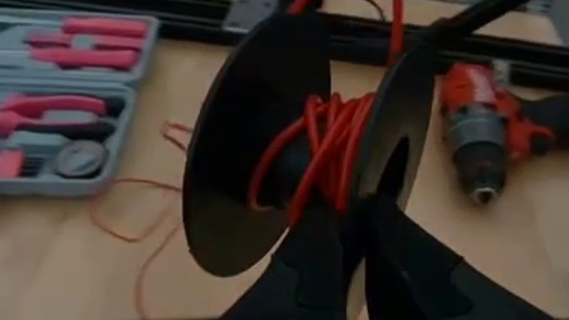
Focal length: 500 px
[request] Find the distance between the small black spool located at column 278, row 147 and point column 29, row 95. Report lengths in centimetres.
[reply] Roughly 41.5 centimeters.
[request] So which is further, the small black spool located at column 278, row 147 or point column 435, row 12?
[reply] Point column 435, row 12, it's more distant.
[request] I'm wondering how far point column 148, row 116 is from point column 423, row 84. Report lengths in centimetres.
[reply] Around 39.4 centimeters.
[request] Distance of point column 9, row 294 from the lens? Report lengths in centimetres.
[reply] Roughly 35.2 centimeters.
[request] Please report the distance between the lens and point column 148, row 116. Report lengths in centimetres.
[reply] 48.4 centimeters or so.
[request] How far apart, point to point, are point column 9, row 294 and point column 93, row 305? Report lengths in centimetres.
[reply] The distance is about 5.8 centimeters.
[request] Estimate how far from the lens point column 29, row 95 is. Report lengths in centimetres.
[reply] The camera is 46.4 centimeters from point column 29, row 95.
